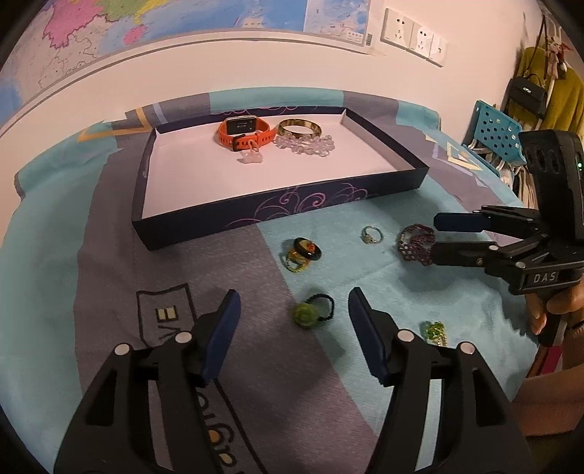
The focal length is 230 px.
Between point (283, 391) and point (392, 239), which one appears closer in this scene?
point (283, 391)

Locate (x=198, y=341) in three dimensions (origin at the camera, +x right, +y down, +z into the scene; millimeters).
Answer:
(-36, 40, 73)

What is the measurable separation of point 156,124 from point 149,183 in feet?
0.533

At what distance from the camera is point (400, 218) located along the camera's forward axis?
20.3 cm

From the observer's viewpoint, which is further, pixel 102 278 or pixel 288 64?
pixel 288 64

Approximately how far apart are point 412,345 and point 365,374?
2.38 inches

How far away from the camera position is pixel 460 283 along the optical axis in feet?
0.515

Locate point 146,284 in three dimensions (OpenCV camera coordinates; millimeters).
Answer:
(-102, 34, 130)

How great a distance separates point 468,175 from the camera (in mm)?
307

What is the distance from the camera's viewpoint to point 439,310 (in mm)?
140

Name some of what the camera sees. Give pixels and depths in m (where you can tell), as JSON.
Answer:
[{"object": "green hair tie", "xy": [313, 310]}, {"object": "green clip", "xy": [434, 332], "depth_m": 0.123}]

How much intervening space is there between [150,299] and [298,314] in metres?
0.098

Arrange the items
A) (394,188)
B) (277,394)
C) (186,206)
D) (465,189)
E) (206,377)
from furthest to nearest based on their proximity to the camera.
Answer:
1. (465,189)
2. (394,188)
3. (186,206)
4. (277,394)
5. (206,377)

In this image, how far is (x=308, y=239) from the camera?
17.4 centimetres

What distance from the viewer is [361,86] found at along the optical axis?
0.390 meters

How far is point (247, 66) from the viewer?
0.949ft

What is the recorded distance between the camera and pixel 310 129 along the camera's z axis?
30.8 cm

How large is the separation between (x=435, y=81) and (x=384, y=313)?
0.683 meters
